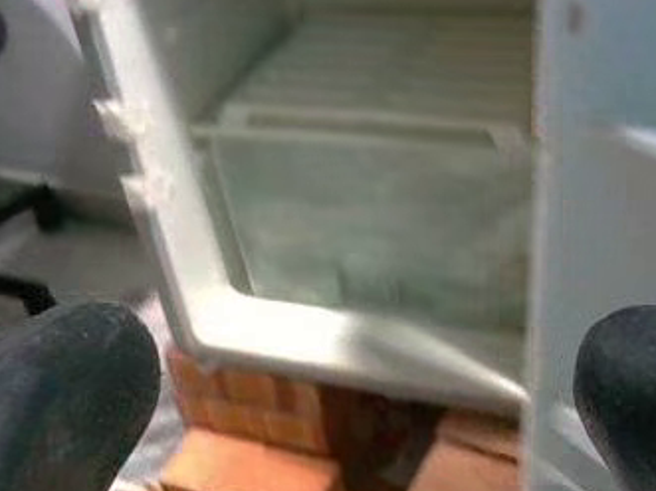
Operator: If I drew a straight line from the surface at (585,351) to the drawer at (369,216), how long would it be in millimetres? Leave out the unit.
Robot: 727
Operator: Camera distance of the drawer at (369,216) in millimetres? Leave out the unit.
Robot: 827
Operator: Is the surface at (341,260) nearer than 1800mm to the camera or not? Yes or no?
Robot: Yes
Operator: What's the range from the camera to the surface at (183,430) in millimetres? Leave out the unit.
Robot: 1105
